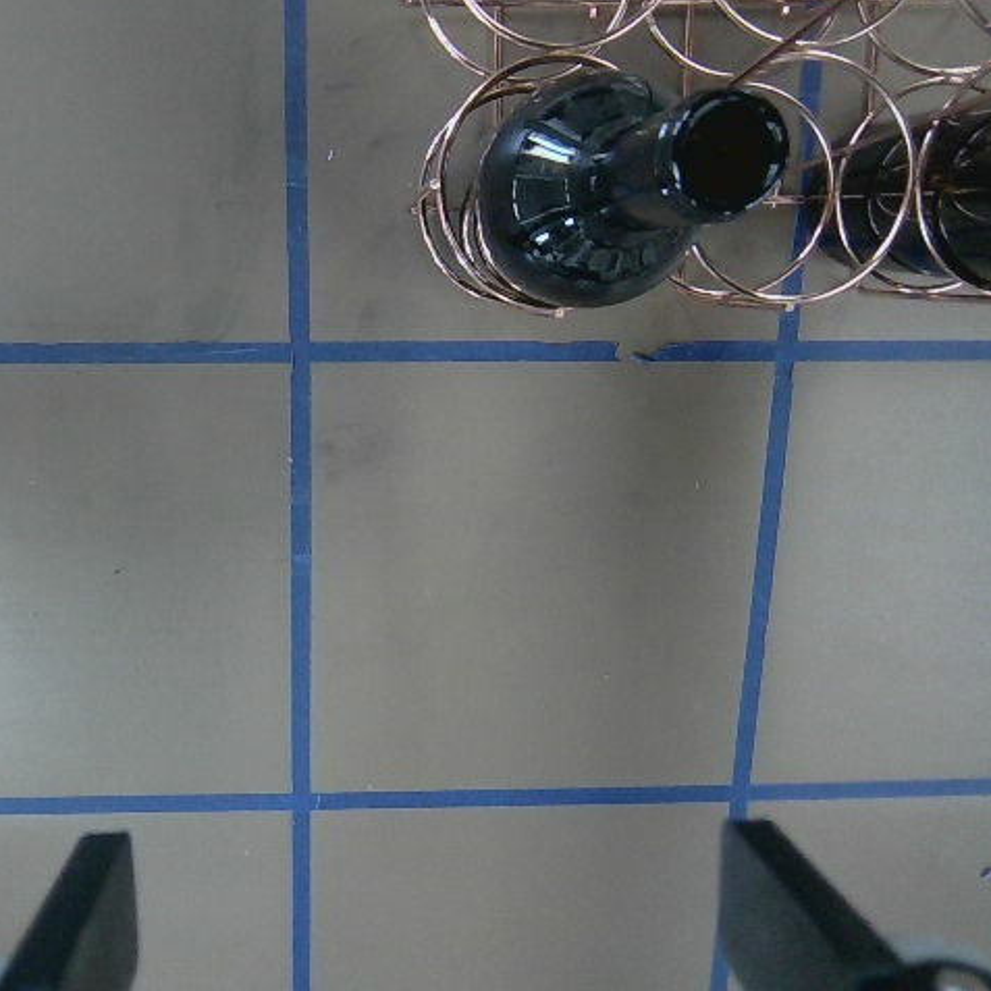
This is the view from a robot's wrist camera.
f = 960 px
Horizontal alignment with the wine bottle near x=601, y=179 requires moving which way, left or right? Answer in a sentence. Relative to the end effector, the wine bottle near x=601, y=179 falls on the right.
Please report the up or down distance, in the wrist camera image, between the gripper's pointing line and the wine bottle near x=601, y=179. Measure in cm. Answer in a sentence. The up/down offset of the wine bottle near x=601, y=179 from the tool axis, in the gripper's own frame, is 13 cm up.
